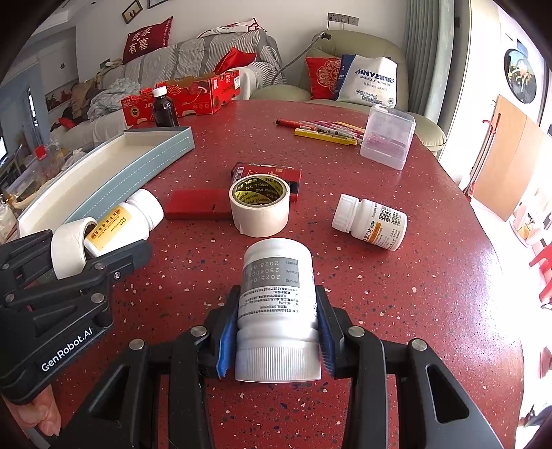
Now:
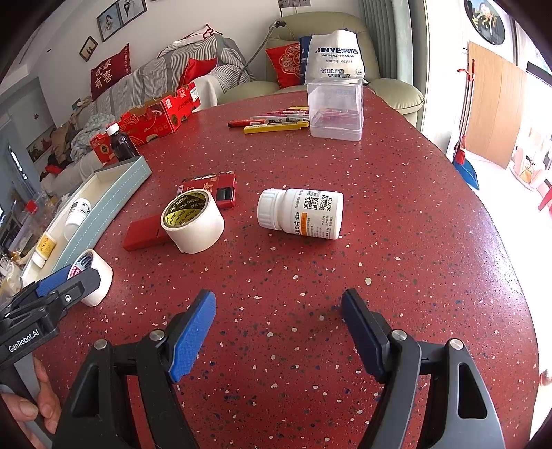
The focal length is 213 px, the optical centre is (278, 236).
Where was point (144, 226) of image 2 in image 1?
[193, 198]
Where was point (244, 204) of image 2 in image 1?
[305, 201]
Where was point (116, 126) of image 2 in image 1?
[164, 89]
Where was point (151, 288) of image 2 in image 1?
[202, 264]
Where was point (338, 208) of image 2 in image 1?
[404, 225]
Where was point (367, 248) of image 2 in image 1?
[412, 263]
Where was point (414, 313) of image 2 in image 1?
[445, 320]
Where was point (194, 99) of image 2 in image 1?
[235, 87]
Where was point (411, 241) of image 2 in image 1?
[443, 264]
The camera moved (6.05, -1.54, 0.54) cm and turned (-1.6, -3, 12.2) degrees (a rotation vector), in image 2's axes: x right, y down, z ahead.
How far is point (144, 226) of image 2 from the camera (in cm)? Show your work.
Same point in image 1: (193, 198)
Lens distortion: too large to triangulate
Estimated depth: about 18.6 cm
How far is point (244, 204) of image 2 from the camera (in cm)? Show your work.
Same point in image 1: (305, 201)
Lens distortion: small
Without the rotation = (305, 201) rotated by (1.6, 3, -12.2) degrees = (308, 188)
Disparity in x = 308 - 244 = 64 px
Pixels from centre = 308 - 278 = 30 px
Depth = (focal length * move right - pixels from centre * move ahead) / disparity = (213 * 6.05 - 30 * 0.54) / 64 = (1288.65 - 16.2) / 64 = 1272.45 / 64 = 19.9 cm
